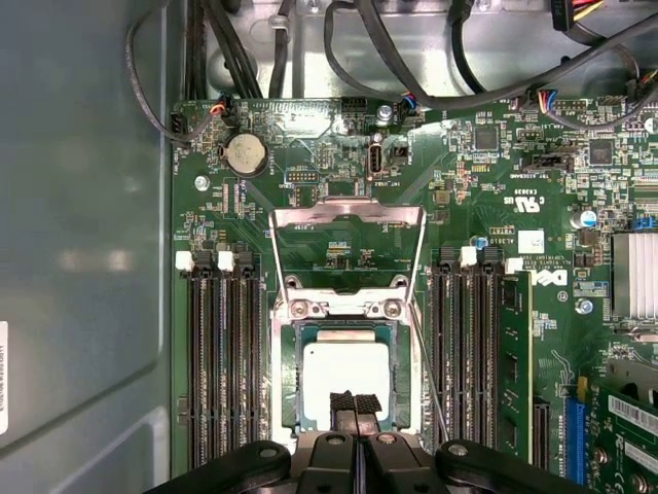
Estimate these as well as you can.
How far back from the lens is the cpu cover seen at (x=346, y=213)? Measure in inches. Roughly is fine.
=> 8in
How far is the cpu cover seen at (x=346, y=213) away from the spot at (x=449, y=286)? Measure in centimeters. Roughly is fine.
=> 6cm
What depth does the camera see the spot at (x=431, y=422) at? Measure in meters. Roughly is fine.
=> 0.20m
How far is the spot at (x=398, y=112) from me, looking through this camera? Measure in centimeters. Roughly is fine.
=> 21cm
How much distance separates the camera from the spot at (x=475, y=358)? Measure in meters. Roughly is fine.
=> 0.20m
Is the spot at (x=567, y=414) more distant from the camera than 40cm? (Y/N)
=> N
